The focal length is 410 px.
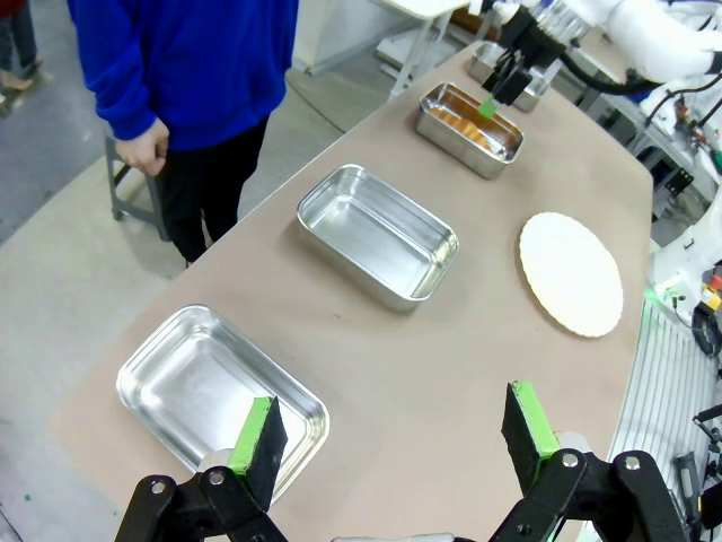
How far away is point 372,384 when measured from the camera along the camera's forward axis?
0.45 metres

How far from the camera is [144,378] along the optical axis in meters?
0.37

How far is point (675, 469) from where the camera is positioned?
2.211 feet

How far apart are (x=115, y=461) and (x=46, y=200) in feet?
5.05

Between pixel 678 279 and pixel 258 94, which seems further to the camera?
pixel 678 279

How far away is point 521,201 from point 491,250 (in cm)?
14.4

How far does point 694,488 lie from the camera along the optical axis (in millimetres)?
639

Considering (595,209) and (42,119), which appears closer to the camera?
(595,209)

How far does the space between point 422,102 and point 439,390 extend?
0.47 m

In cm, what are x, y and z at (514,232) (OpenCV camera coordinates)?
(23.5, -9.7, 62.3)

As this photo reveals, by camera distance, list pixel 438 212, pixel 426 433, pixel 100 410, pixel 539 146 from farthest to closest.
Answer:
pixel 539 146 → pixel 438 212 → pixel 426 433 → pixel 100 410

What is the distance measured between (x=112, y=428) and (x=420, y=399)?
0.34 m

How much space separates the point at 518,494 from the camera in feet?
1.42

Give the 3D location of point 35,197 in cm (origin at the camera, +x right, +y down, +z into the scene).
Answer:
(-140.3, -40.0, 127.1)

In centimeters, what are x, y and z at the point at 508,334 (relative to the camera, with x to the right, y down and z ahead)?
(18.9, 5.8, 53.0)

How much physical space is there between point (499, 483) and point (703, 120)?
91.58 inches

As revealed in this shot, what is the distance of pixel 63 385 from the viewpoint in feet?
3.51

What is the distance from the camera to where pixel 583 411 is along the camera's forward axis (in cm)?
50.9

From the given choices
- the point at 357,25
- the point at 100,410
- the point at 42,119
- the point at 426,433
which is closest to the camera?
the point at 100,410

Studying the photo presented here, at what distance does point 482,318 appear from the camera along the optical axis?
0.53m

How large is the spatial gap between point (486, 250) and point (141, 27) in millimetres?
601

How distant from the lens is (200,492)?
0.303 feet
